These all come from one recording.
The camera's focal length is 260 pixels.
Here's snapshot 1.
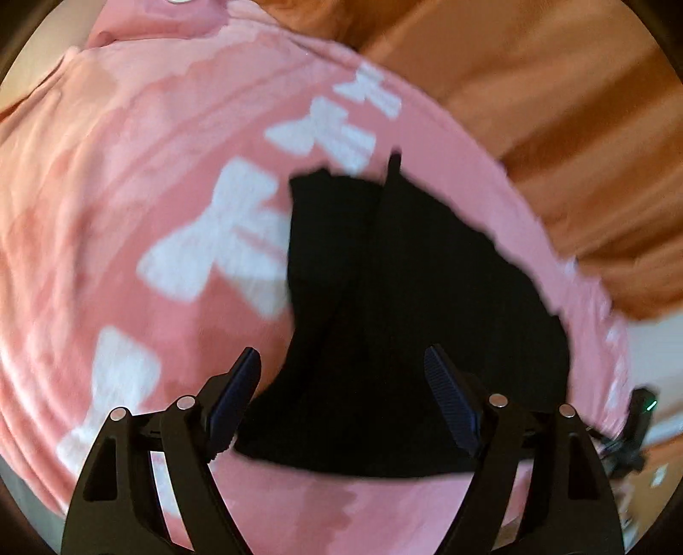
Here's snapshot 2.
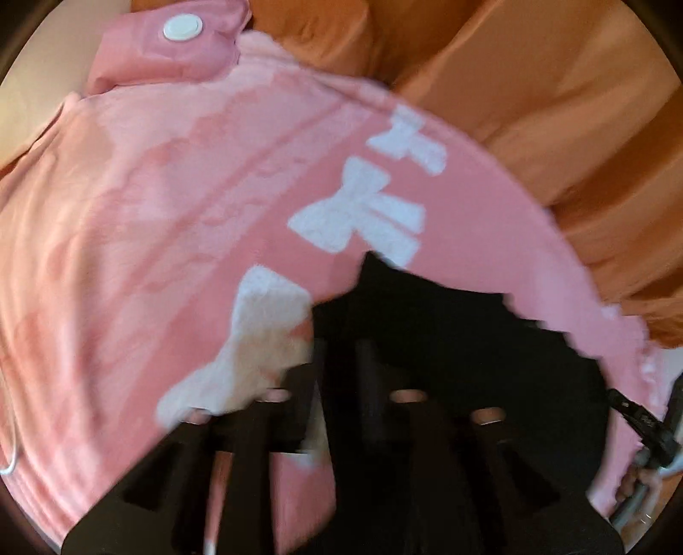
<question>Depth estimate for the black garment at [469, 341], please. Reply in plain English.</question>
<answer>The z-distance from the camera to the black garment at [469, 341] is 18 cm.</answer>
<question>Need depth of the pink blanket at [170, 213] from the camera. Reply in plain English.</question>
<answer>The photo places the pink blanket at [170, 213] at a depth of 14 cm.</answer>
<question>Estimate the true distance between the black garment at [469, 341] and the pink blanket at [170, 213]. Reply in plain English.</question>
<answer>Measured point to point, the black garment at [469, 341] and the pink blanket at [170, 213] are 23 cm apart.</answer>
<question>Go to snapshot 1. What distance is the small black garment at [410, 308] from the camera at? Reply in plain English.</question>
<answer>Along the camera's viewing axis, the small black garment at [410, 308] is 20 cm out.</answer>
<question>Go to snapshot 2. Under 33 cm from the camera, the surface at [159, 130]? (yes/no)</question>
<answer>Yes</answer>
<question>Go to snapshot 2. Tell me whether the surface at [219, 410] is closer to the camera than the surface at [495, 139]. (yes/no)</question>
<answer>Yes</answer>
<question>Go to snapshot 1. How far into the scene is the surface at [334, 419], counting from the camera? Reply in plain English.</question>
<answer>In camera coordinates, the surface at [334, 419] has a depth of 14 cm.</answer>
